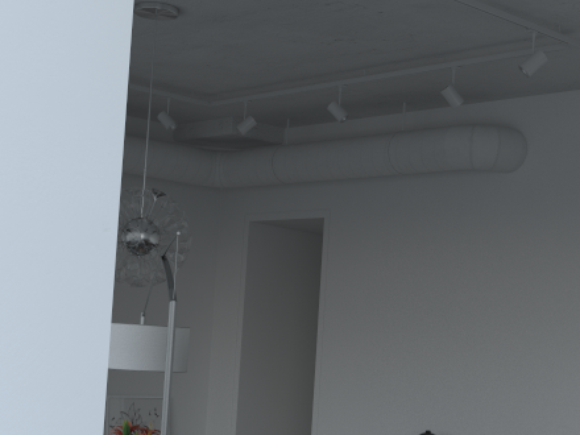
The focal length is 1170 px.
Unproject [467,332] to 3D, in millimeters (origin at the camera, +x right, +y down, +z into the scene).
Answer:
(1268, 825, 8293)

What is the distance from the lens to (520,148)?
8042 mm

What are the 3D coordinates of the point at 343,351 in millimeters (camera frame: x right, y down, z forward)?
(422, 1057, 9180)

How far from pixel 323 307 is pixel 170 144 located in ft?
6.03

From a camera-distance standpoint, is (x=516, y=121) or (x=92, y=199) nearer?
(x=92, y=199)

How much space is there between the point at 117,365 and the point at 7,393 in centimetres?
340

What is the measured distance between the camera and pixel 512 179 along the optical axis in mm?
8161

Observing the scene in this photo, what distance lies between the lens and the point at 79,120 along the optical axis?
185 centimetres

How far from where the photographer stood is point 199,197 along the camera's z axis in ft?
34.0

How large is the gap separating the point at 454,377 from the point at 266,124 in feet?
9.27

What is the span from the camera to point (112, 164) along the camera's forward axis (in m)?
1.88

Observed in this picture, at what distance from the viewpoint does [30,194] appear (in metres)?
1.78

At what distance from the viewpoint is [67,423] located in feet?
5.94

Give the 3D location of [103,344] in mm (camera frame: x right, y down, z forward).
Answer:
(-296, 202, 1859)

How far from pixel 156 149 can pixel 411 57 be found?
2914 mm

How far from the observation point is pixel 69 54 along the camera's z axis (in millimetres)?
1838

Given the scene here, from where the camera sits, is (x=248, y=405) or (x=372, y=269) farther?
(x=248, y=405)

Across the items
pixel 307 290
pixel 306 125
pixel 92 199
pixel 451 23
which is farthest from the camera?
pixel 307 290

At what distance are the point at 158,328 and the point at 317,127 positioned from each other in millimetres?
4806

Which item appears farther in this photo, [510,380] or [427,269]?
[427,269]

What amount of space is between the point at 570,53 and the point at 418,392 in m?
2.88

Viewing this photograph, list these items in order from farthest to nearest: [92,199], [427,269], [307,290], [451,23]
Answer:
[307,290], [427,269], [451,23], [92,199]

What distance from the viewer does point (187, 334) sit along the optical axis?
5.29 metres
